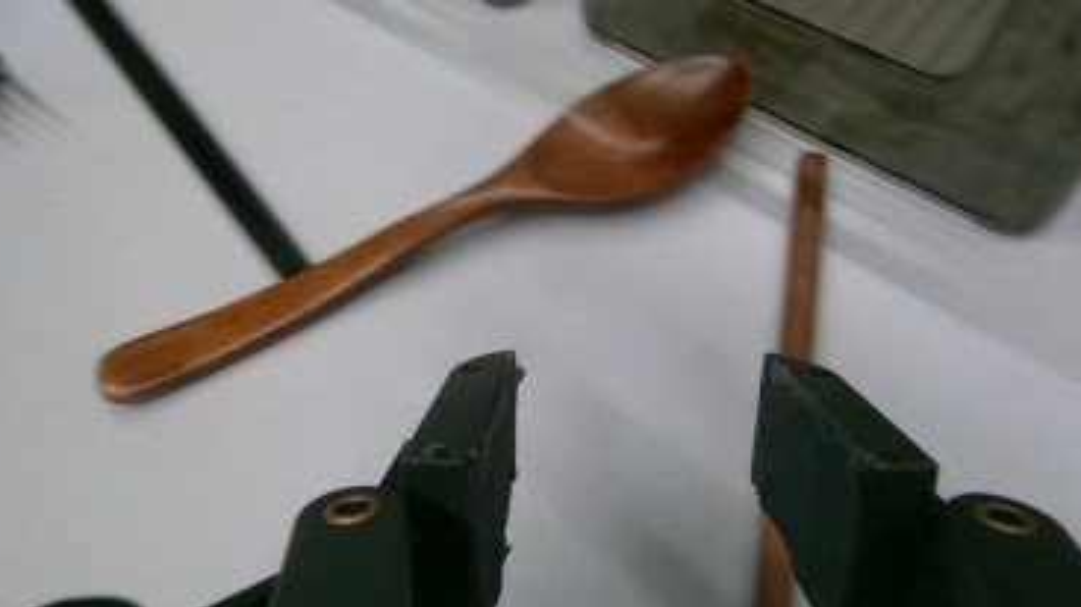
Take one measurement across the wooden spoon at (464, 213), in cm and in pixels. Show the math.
True size ≈ 17.9 cm
Opposite edges: (102, 375), (748, 88)
Size in pixels = √((748 - 102)² + (375 - 88)²) = 707 px
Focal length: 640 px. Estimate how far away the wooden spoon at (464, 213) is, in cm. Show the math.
Depth = focal length × true size / size in pixels = 640 × 17.9 / 707 = 16.2 cm
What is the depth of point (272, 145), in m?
0.197
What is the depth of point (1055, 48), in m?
0.128
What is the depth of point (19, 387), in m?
0.162
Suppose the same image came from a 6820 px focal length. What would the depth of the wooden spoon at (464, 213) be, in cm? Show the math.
Depth = focal length × true size / size in pixels = 6820 × 17.9 / 707 = 172.7 cm
